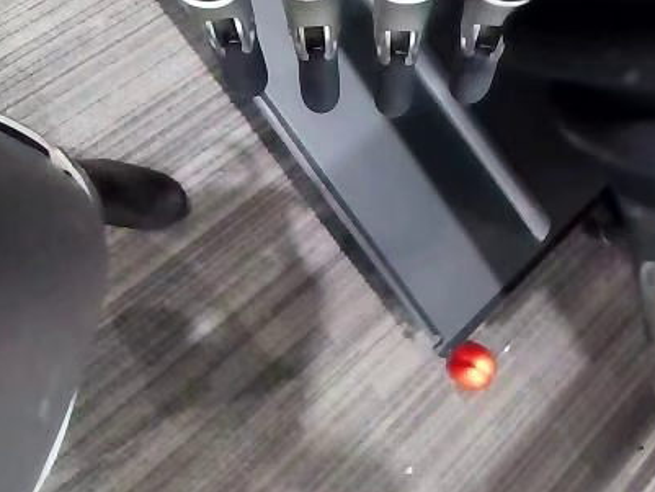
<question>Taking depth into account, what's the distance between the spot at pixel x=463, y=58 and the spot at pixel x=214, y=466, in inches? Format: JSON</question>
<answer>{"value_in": 23.3}</answer>
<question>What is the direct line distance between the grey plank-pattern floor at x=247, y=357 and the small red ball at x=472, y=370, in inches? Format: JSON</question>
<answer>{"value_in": 11.3}</answer>
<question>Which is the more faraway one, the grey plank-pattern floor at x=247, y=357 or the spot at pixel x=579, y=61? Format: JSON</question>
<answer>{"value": "grey plank-pattern floor at x=247, y=357"}</answer>
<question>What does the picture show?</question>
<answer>A robot hand's dark-tipped fingers are above a grey and black object on a streaked floor, with a small round red item by its corner.</answer>
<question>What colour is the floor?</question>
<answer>Mostly grey, with streaks</answer>
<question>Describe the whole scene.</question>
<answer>The view looks down past a robot hand, with four dark-tipped fingers along the top and another dark tip at the left. Below the fingers is an angular grey and black object on a grey, streaked floor. A shiny red round item sits by the object's lower corner, and soft shadows fall across the floor.</answer>
